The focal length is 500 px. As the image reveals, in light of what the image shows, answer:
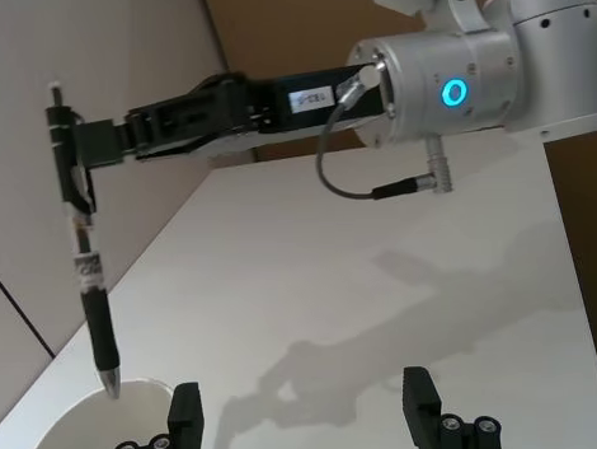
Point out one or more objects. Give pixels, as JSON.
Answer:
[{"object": "pen", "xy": [90, 290]}]

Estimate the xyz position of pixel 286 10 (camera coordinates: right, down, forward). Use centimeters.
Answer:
(-1.9, -33.2, 77.6)

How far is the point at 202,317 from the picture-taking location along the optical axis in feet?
1.642

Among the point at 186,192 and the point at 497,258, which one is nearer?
the point at 497,258

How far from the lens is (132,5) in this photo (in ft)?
2.190

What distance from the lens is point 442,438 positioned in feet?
0.483

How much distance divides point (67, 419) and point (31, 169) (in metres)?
0.319

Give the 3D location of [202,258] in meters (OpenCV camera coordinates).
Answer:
(-0.116, 0.041, 0.600)

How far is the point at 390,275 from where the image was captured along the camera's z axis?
1.658ft

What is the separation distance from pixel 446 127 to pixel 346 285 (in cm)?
26.7

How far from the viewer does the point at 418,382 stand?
167 millimetres

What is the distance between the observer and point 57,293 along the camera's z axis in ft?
1.699

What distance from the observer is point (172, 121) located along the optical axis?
0.199m

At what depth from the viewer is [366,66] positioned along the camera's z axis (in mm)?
243

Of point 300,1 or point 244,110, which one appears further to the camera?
point 300,1

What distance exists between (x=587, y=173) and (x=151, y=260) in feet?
2.226

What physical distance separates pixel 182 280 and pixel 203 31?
0.471m

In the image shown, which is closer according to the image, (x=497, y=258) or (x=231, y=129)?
(x=231, y=129)
